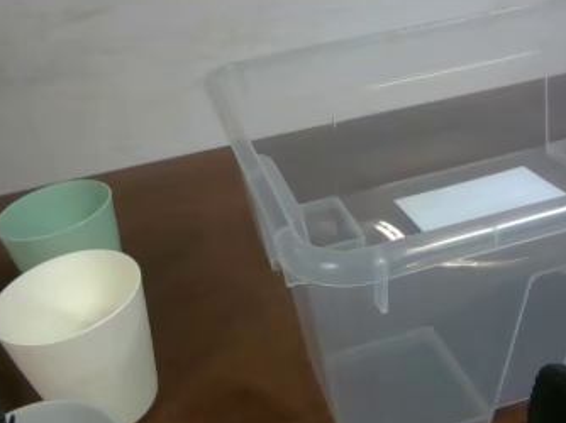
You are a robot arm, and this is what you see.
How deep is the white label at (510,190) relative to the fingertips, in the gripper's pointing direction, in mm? 342
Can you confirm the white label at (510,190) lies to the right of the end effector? Yes.
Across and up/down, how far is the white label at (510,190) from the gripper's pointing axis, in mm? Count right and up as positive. 197, -119
